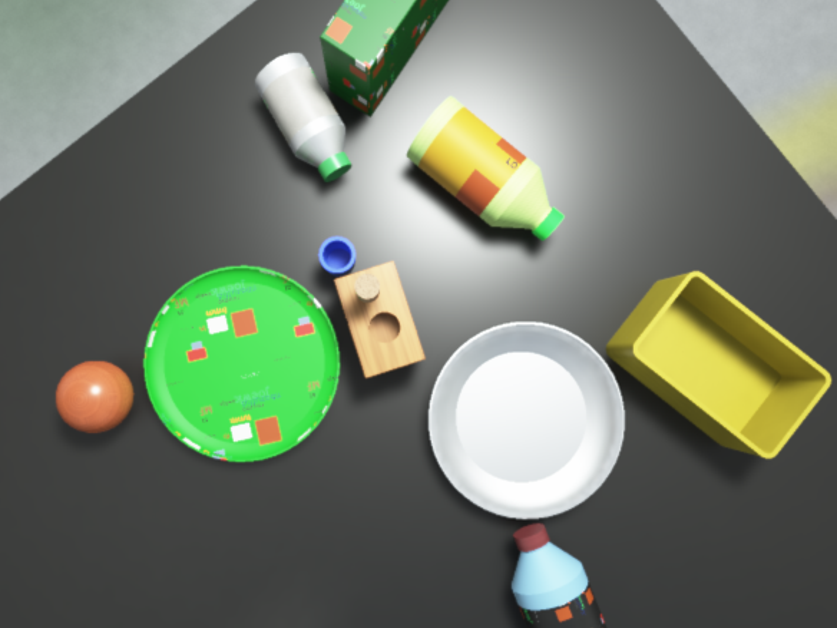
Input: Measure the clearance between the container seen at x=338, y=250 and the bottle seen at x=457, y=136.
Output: 9.9 cm
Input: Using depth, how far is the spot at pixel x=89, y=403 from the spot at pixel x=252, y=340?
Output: 15.7 cm
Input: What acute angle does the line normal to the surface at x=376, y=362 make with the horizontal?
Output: 90 degrees
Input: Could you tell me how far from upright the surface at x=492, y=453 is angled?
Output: 90 degrees
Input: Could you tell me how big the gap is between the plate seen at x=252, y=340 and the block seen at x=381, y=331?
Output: 1.7 cm
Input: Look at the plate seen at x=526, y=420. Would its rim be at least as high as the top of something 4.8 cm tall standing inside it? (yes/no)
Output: no
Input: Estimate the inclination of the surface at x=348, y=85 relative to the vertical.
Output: 0 degrees
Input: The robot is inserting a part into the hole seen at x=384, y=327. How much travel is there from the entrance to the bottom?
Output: 2.4 cm
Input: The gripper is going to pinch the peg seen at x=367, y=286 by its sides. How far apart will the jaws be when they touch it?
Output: 2.1 cm
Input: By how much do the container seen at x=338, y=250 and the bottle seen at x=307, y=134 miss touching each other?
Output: 5.8 cm
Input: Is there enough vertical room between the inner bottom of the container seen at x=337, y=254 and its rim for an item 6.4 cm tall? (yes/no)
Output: no
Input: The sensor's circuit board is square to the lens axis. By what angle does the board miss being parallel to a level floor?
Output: 5 degrees
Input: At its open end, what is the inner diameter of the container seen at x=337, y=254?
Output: 2.7 cm
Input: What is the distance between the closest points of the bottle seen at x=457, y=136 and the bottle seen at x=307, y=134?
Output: 5.2 cm
